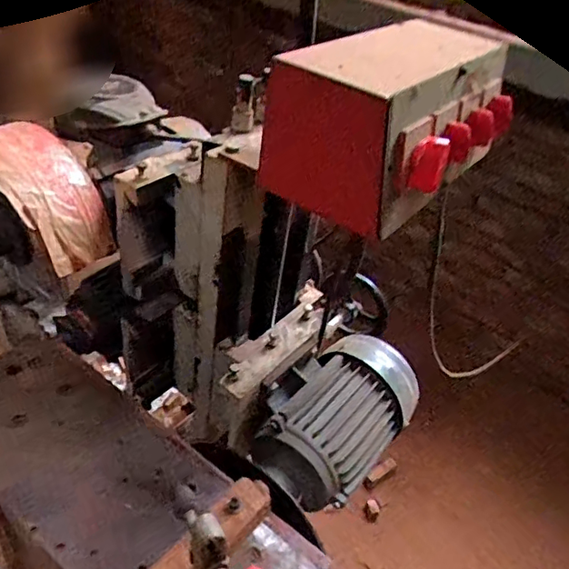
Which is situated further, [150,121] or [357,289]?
[357,289]

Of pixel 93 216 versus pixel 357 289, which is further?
pixel 357 289

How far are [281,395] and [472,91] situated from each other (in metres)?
0.462

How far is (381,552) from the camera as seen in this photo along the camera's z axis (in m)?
1.418

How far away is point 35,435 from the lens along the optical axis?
0.623m

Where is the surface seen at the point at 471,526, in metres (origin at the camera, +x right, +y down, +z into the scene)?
(0.516, 0.669, 1.499)

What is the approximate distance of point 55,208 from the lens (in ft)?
1.980

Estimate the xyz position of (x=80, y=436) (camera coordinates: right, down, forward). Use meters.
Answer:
(-0.234, 0.175, 0.623)

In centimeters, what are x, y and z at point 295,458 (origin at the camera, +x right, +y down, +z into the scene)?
(1.5, 23.1, 72.1)

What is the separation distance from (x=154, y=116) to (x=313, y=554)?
57.9 centimetres

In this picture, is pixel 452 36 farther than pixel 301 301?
No

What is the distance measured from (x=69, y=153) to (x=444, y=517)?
1.392m

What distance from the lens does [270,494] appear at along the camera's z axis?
1.962ft

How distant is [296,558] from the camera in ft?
1.832

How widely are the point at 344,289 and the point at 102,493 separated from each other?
1.921 feet

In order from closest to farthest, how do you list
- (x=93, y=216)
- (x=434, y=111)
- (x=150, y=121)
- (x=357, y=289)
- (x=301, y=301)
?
(x=434, y=111) → (x=93, y=216) → (x=150, y=121) → (x=301, y=301) → (x=357, y=289)

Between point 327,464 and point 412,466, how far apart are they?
954 mm

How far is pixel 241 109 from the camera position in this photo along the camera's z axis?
67.1 centimetres

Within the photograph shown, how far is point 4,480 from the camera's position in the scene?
1.902 ft

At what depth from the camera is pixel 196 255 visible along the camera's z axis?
72.8 cm

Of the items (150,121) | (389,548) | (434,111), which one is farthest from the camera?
(389,548)

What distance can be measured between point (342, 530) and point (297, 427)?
873mm

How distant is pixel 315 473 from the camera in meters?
0.708
